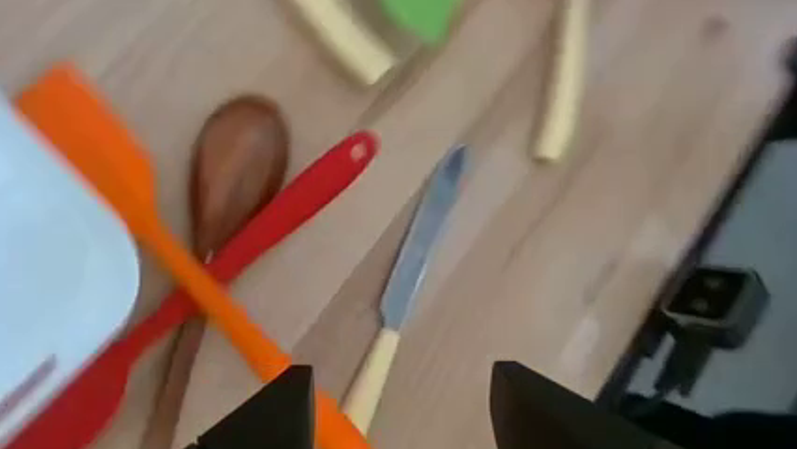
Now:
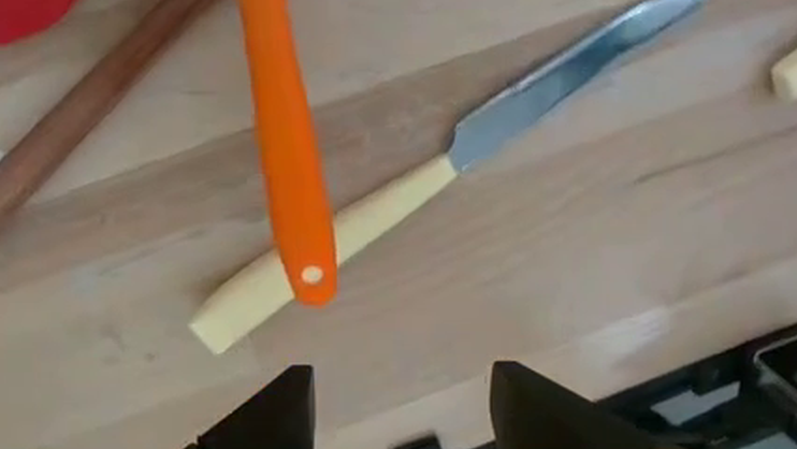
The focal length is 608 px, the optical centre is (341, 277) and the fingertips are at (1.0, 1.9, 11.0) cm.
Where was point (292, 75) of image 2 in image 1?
[268, 344]
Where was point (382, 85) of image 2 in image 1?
[322, 312]
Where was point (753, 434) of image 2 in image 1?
[699, 364]
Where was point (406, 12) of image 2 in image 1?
[310, 267]
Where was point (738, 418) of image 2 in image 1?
[682, 361]
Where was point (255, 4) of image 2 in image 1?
[229, 320]
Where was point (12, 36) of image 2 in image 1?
[92, 433]
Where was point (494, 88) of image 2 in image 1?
[386, 272]
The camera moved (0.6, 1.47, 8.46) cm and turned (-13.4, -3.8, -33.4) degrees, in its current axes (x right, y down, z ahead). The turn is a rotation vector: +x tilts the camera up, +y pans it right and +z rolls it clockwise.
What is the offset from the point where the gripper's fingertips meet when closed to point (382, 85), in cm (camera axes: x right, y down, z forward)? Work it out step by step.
In image 1: (322, 312)
Lens distortion: small
Corrected for the turn = (322, 312) rotated by (13.4, 3.8, 33.4) degrees = (385, 172)
Disparity in y = 172 − 85 = 87 px
Pixels from centre = 172 − 277 = -105 px
Depth = (focal length × move down − pixels from centre × move ahead) ÷ disparity = (608 × 1.47 − (-105) × 8.46) ÷ 87 = (893.76 − (-888.3)) ÷ 87 = 1782.06 ÷ 87 = 20.5 cm
Right of the camera = (x − centre x) × depth ÷ focal length = (382 − 341) × 20.5 ÷ 608 = 1.4 cm
Down from the camera = (y − centre y) × depth ÷ focal length = (85 − 277) × 20.5 ÷ 608 = -6.5 cm
From the fingertips = (right, down, depth) − fingertips = (1.4, -6.5, 20.5) − (1.0, 1.9, 11.0) = (0.4, -8.4, 9.5) cm
Would the fingertips close on that exact spot? no
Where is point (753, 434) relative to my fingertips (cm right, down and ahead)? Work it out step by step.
In image 1: (699, 364)
Lens distortion: small
Corrected for the turn = (699, 364) rotated by (13.4, 3.8, 33.4) degrees = (668, 422)
Disparity in x = 668 − 753 = -85 px
Pixels from centre = 668 − 341 = 327 px
Depth = (focal length × move right − pixels from centre × move ahead) ÷ disparity = (608 × 0.6 − 327 × 8.46) ÷ (-85) = (364.8 − 2766.42) ÷ (-85) = -2401.62 ÷ (-85) = 28.3 cm
Right of the camera ≈ 19.4 cm
Down from the camera ≈ 7.4 cm
From the fingertips = (right, down, depth) − fingertips = (19.4, 7.4, 28.3) − (1.0, 1.9, 11.0) = (18.4, 5.5, 17.3) cm
Would the fingertips close on that exact spot? no
